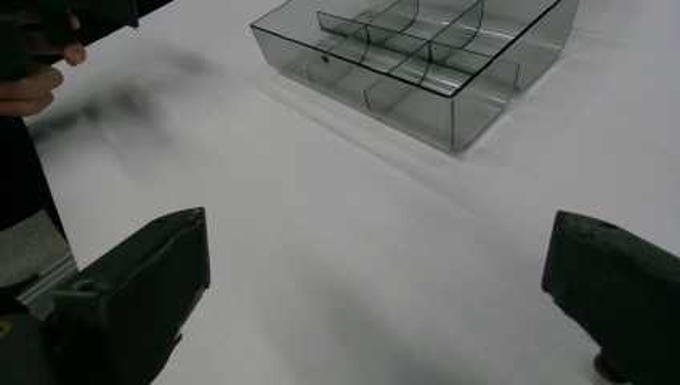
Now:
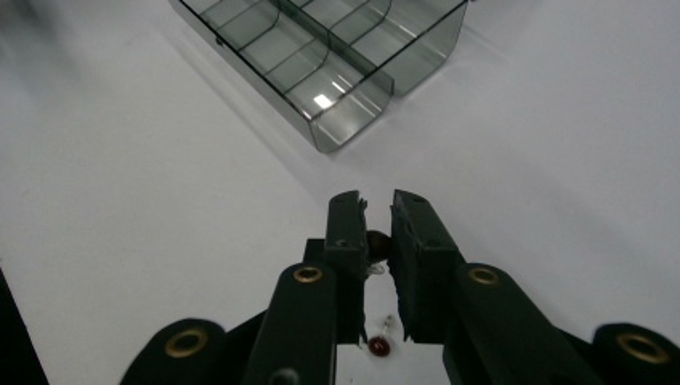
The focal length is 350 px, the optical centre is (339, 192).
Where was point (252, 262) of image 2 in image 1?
[392, 277]
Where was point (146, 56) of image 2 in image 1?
[239, 104]
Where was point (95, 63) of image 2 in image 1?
[191, 117]
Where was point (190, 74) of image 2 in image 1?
[284, 110]
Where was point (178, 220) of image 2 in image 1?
[292, 243]
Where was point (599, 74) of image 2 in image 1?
out of view
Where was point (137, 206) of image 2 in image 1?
[243, 234]
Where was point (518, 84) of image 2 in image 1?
[656, 60]
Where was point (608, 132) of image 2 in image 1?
out of view
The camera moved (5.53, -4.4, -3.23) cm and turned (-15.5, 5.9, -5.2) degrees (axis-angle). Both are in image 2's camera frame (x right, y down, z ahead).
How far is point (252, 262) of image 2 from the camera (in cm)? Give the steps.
Same point in image 1: (392, 277)
Lens distortion: small
Corrected for the turn = (392, 277) rotated by (15.5, -5.9, 5.2) degrees = (351, 183)
Disparity in x = 351 − 252 = 99 px
Pixels from centre = 351 − 339 = 12 px
Depth = (focal length × move right − pixels from centre × move ahead) ÷ disparity = (350 × 5.53 − 12 × (-3.23)) ÷ 99 = (1935.5 − (-38.76)) ÷ 99 = 1974.26 ÷ 99 = 19.9 cm
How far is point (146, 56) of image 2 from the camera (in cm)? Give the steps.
Same point in image 1: (239, 104)
Lens distortion: small
Corrected for the turn = (239, 104) rotated by (15.5, -5.9, 5.2) degrees = (198, -25)
Disparity in y = -25 − 56 = -81 px
Pixels from centre = -25 − 192 = -217 px
Depth = (focal length × move down − pixels from centre × move ahead) ÷ disparity = (350 × (-4.4) − (-217) × (-3.23)) ÷ (-81) = (-1540 − 700.91) ÷ (-81) = -2240.91 ÷ (-81) = 27.7 cm
